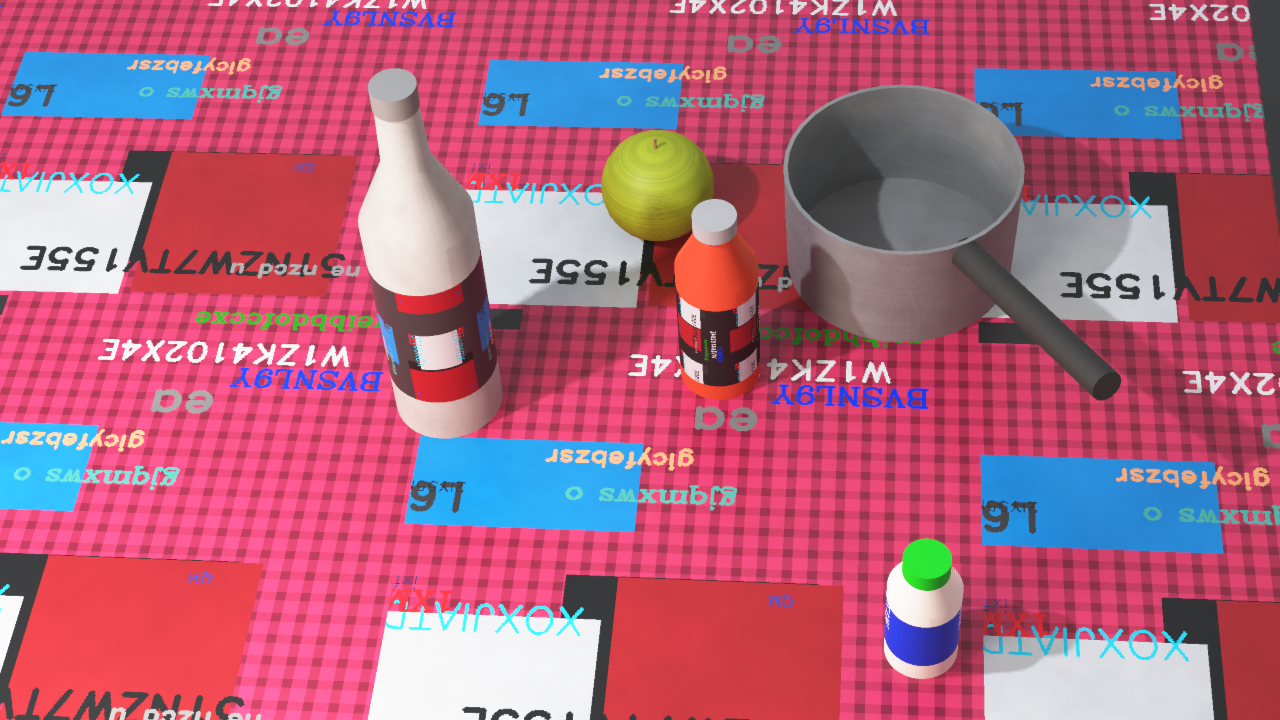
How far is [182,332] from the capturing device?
1.671 metres

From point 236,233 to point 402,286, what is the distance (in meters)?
0.306

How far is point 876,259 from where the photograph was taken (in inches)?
61.55

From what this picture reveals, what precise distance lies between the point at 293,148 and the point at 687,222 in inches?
13.33

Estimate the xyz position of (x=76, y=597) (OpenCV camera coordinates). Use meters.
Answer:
(-0.378, 0.159, 1.522)

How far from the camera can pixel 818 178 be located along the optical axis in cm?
169.7

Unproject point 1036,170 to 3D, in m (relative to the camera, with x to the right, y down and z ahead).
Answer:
(0.303, -0.145, 1.732)

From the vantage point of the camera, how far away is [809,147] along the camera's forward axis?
1.663m

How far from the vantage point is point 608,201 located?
167.3cm

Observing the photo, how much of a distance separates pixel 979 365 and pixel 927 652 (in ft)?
0.877

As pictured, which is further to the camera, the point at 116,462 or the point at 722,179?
the point at 722,179

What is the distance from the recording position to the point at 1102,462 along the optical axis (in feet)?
5.082

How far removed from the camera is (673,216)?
1.658 metres

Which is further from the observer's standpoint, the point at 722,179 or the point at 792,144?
the point at 722,179

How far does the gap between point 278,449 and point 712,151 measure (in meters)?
0.419

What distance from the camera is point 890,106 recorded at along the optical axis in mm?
1675
